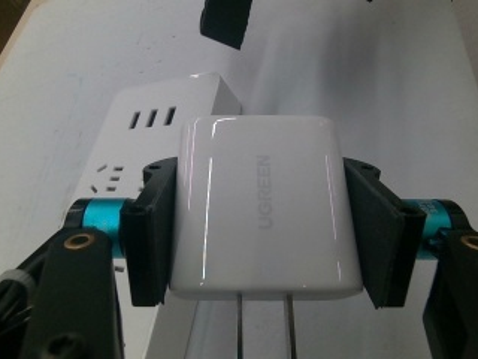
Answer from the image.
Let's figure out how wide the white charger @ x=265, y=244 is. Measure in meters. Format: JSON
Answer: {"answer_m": 0.040}
